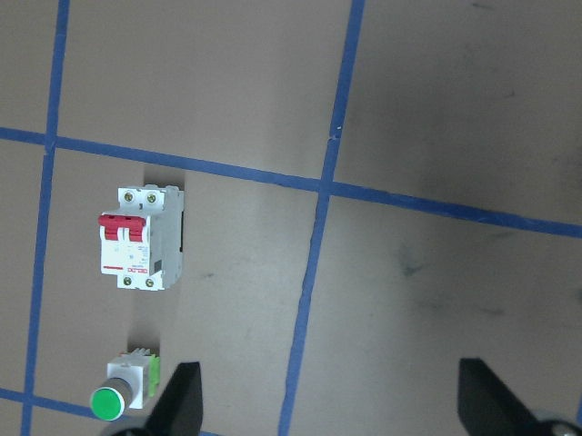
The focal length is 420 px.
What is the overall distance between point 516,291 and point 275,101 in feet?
0.81

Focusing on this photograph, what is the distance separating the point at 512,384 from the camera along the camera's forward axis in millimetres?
347

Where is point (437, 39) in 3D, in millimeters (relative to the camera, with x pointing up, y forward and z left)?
(137, 323, -110)

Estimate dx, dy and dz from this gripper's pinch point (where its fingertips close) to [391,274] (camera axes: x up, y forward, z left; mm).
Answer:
(11, 186, -67)

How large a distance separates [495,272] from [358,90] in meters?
0.18

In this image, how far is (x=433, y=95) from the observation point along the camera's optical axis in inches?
12.92

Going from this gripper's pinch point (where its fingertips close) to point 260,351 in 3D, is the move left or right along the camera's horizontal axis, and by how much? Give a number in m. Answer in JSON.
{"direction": "left", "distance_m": 0.042}

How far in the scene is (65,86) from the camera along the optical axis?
0.35 metres

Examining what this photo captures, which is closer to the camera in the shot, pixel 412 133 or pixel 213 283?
pixel 412 133

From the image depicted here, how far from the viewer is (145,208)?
1.024ft

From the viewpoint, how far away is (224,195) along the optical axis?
0.35 metres

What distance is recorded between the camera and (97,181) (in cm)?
35.9

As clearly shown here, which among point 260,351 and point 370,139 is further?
point 260,351

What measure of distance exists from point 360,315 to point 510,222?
0.14 m

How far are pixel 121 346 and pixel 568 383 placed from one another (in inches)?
14.99

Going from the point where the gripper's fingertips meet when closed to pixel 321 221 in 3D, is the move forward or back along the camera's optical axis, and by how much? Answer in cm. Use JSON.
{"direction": "forward", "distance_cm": 18.6}

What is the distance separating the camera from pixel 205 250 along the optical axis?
357 millimetres

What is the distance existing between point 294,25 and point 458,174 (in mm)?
175

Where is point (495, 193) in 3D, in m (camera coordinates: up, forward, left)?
(0.018, 0.332, -0.158)

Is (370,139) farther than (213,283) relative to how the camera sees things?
No

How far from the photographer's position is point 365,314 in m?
0.35

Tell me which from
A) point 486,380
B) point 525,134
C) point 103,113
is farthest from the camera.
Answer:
point 103,113

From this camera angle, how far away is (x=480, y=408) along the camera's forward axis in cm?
12.7

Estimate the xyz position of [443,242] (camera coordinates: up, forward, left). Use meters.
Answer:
(-0.020, 0.340, -0.120)

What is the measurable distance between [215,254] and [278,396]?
0.14m

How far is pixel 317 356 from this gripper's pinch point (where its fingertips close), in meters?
0.21

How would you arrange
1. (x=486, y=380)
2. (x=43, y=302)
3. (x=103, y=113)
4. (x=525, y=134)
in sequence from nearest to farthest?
(x=486, y=380) < (x=525, y=134) < (x=103, y=113) < (x=43, y=302)
